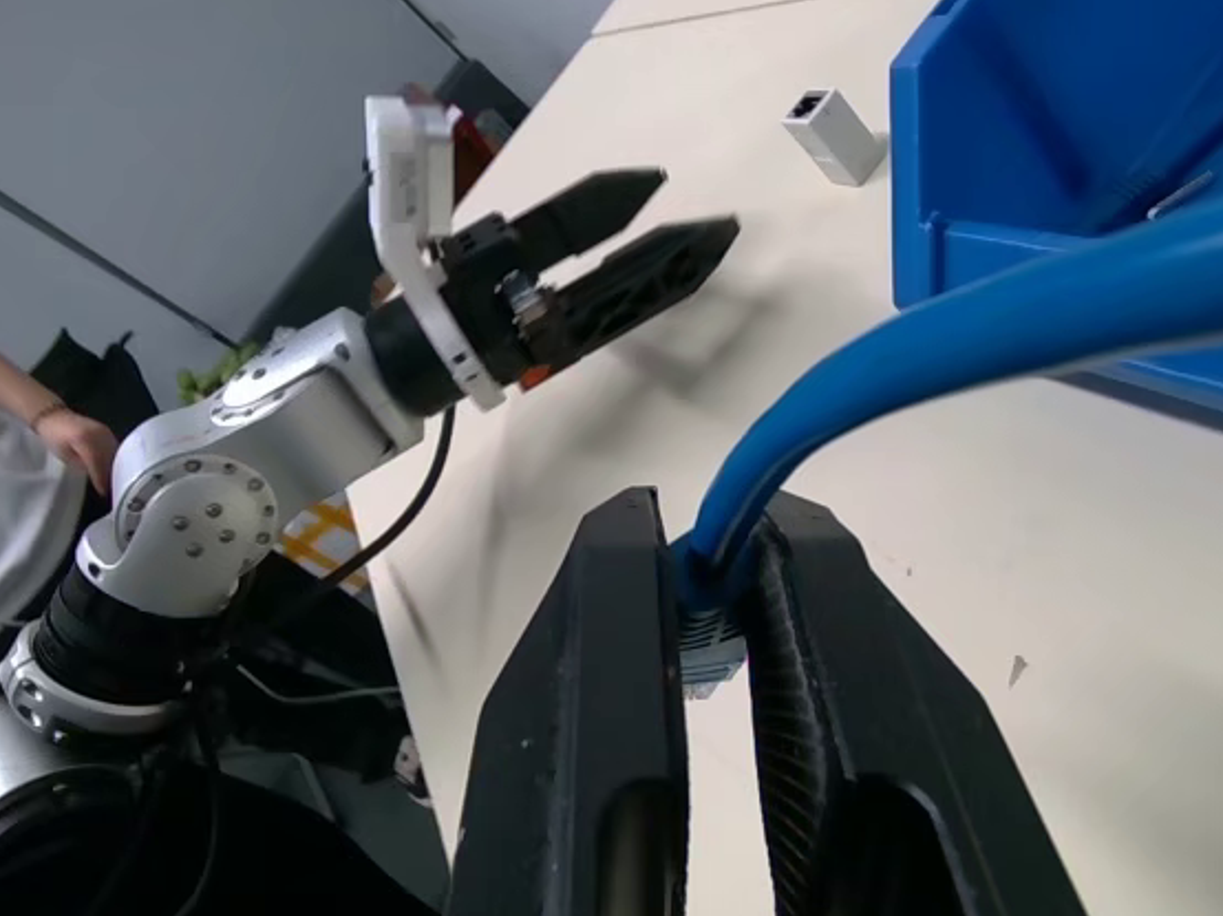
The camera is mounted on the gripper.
I'm curious how long the coupler at x=833, y=131 is.
3.9 centimetres
